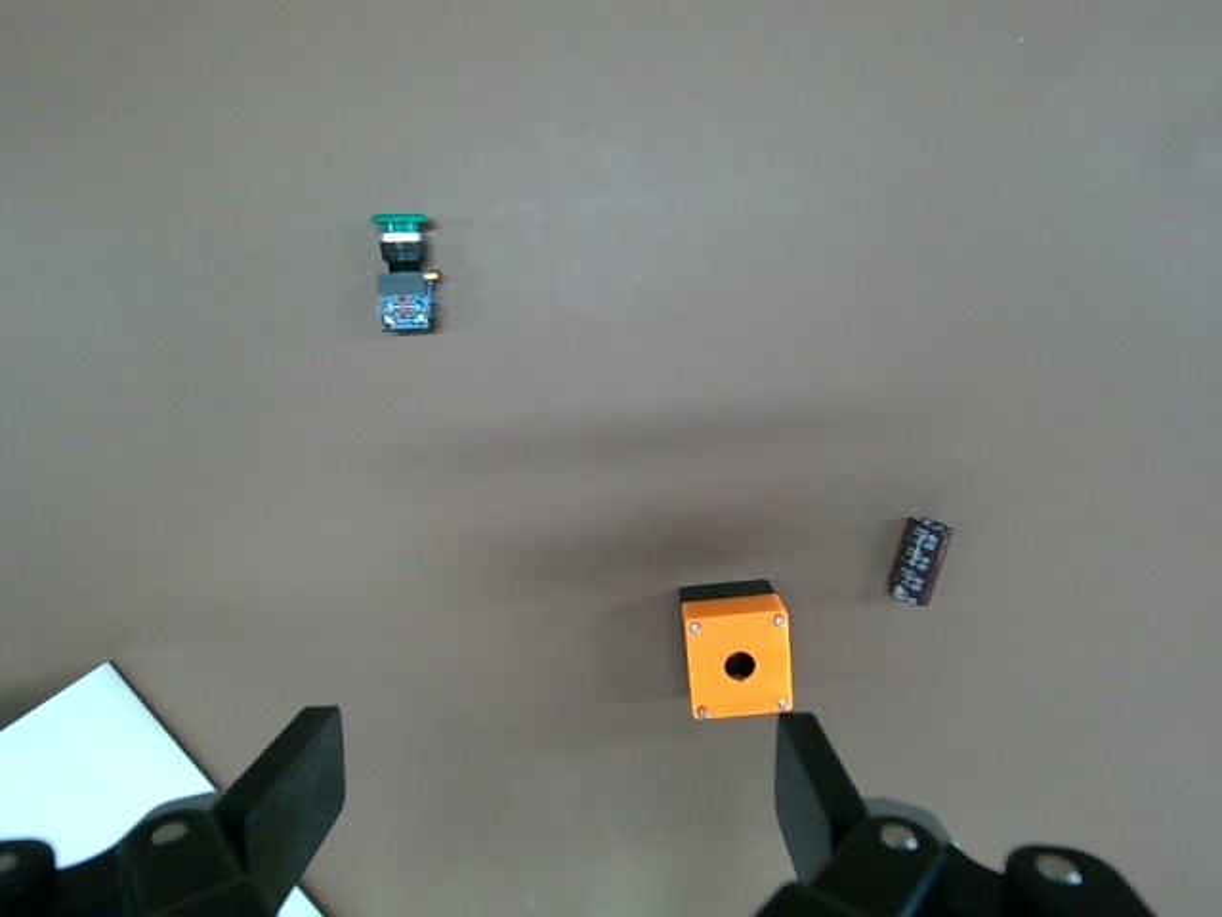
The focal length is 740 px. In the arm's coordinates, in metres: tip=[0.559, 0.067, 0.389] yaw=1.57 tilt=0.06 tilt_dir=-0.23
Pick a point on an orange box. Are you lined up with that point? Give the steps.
Orange box: pixel (736, 621)
Going straight down, the gripper lands at: (603, 450)
Offset right in the picture ≈ 0.093 m
Offset up in the picture ≈ -0.115 m
Picture right, in the arm's axes = (cos(yaw), sin(yaw)) = (cos(1.57), sin(1.57)) = (0.001, 1.000)
Picture up, in the arm's axes = (-sin(yaw), cos(yaw)) = (-1.000, 0.001)
Move = offset right · picture right + offset up · picture up = 0.093 · (0.001, 1.000) + (-0.115) · (-1.000, 0.001) = (0.115, 0.093) m
Target = tip + move = (0.559, 0.067) + (0.115, 0.093) = (0.674, 0.160) m
Distance to move = √(0.115² + 0.093²) = 0.148 m
Lined up (within 0.02 m)? 0.148 ≥ 0.02, so no
